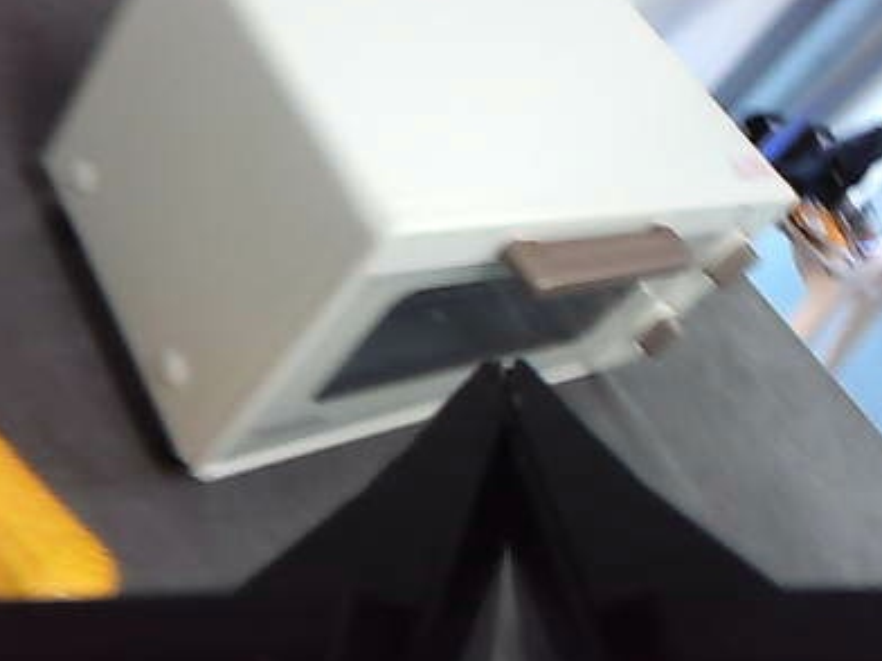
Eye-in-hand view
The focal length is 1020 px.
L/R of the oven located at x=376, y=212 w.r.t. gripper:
left
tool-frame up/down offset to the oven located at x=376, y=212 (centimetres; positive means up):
-7
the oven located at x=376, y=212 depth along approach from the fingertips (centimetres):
25
